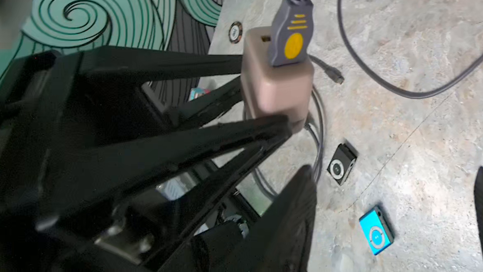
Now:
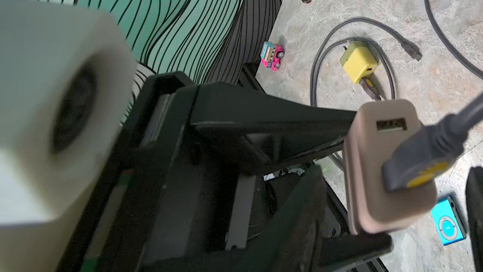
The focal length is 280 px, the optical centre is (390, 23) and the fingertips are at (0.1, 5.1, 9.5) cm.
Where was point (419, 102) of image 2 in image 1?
[345, 123]
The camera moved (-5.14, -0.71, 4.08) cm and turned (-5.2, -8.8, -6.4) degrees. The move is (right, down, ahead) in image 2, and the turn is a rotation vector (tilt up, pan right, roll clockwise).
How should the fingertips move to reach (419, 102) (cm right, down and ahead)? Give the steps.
Same point in image 1: (345, 123)
Lens distortion: small
With the camera's turn undone = (345, 123) rotated by (5.2, 8.8, 6.4) degrees = (380, 91)
Shift in x = 380 − 419 = -39 px
Pixels from centre = 380 − 390 = -10 px
Depth = (focal length × move right − pixels from centre × move ahead) / shift = (280 × (-5.14) − (-10) × 4.08) / (-39) = (-1439.2 − (-40.8)) / (-39) = -1398.4 / (-39) = 35.9 cm
Right of the camera ≈ 3.7 cm
Down from the camera ≈ 9.5 cm
From the fingertips = (right, down, depth) − fingertips = (3.7, 9.5, 35.9) − (0.1, 5.1, 9.5) = (3.6, 4.4, 26.4) cm
Would closing now pinch that exact spot? no
